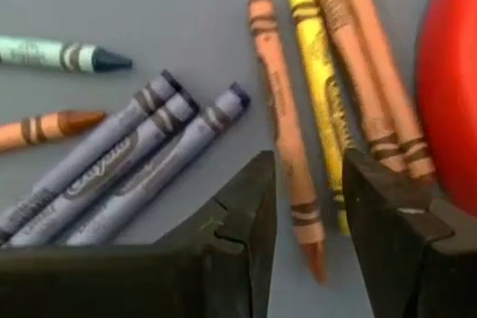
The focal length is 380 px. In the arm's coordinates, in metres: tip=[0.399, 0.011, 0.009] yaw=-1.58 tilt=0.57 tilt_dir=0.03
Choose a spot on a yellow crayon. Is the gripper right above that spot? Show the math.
Yellow crayon: pixel (335, 138)
Going straight down, the gripper lands at: (306, 176)
Offset right in the image ~ 0.009 m
Offset up in the image ~ 0.012 m
Image right, in the arm's axes = (cos(yaw), sin(yaw)) = (cos(-1.58), sin(-1.58)) = (-0.009, -1.000)
Image up, in the arm's axes = (-sin(yaw), cos(yaw)) = (1.000, -0.009)
Move = offset right * image right + offset up * image up = 0.009 * (-0.009, -1.000) + 0.012 * (1.000, -0.009) = (0.012, -0.009) m
Target = tip + move = (0.399, 0.011) + (0.012, -0.009) = (0.411, 0.002) m
Length of the move = sqrt(0.012**2 + (-0.009)**2) = 0.015 m
Lined up (within 0.02 m)? 0.015 < 0.02, so yes
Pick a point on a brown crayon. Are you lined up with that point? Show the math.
Brown crayon: pixel (263, 22)
Going straight down, the gripper lands at: (306, 176)
Offset right in the image ~ -0.013 m
Offset up in the image ~ 0.049 m
Image right, in the arm's axes = (cos(yaw), sin(yaw)) = (cos(-1.58), sin(-1.58)) = (-0.009, -1.000)
Image up, in the arm's axes = (-sin(yaw), cos(yaw)) = (1.000, -0.009)
Move = offset right * image right + offset up * image up = -0.013 * (-0.009, -1.000) + 0.049 * (1.000, -0.009) = (0.049, 0.013) m
Target = tip + move = (0.399, 0.011) + (0.049, 0.013) = (0.448, 0.024) m
Length of the move = sqrt(0.049**2 + 0.013**2) = 0.051 m
Lined up (within 0.02 m)? 0.051 >= 0.02, so no
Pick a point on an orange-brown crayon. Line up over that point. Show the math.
Orange-brown crayon: pixel (39, 128)
Going straight down, the gripper lands at: (306, 176)
Offset right in the image ~ -0.082 m
Offset up in the image ~ 0.013 m
Image right, in the arm's axes = (cos(yaw), sin(yaw)) = (cos(-1.58), sin(-1.58)) = (-0.009, -1.000)
Image up, in the arm's axes = (-sin(yaw), cos(yaw)) = (1.000, -0.009)
Move = offset right * image right + offset up * image up = -0.082 * (-0.009, -1.000) + 0.013 * (1.000, -0.009) = (0.014, 0.082) m
Target = tip + move = (0.399, 0.011) + (0.014, 0.082) = (0.413, 0.093) m
Length of the move = sqrt(0.014**2 + 0.082**2) = 0.083 m
Already lined up (within 0.02 m)? 0.083 >= 0.02, so no
